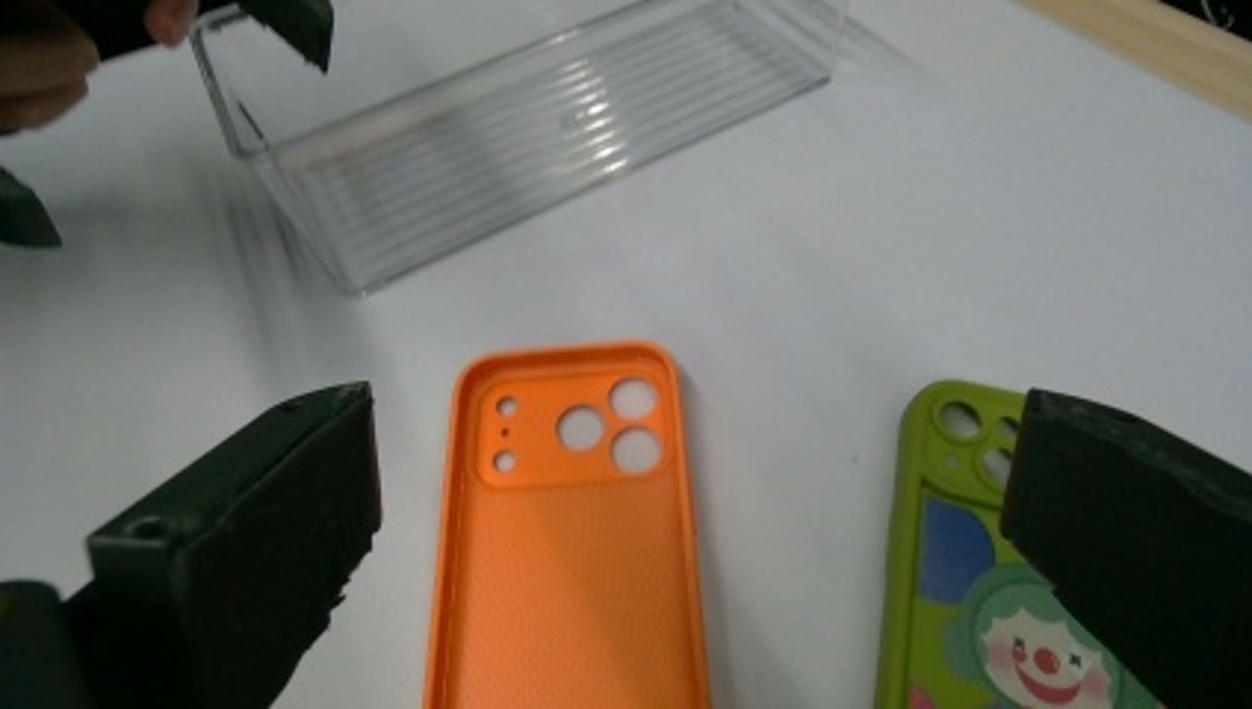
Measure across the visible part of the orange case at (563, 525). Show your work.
Physical span ≈ 7.6 cm
Opposite edges: (444, 525), (692, 525)
Span in the image = 692 - 444 = 248 px
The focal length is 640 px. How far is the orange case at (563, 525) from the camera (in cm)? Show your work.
Depth = focal length · physical span / span in the image = 640 · 7.6 / 248 = 19.6 cm
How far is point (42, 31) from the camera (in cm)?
21.2
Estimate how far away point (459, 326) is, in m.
0.249
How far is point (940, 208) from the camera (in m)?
0.261
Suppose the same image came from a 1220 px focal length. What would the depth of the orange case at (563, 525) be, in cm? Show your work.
Depth = focal length · physical span / span in the image = 1220 · 7.6 / 248 = 37.4 cm
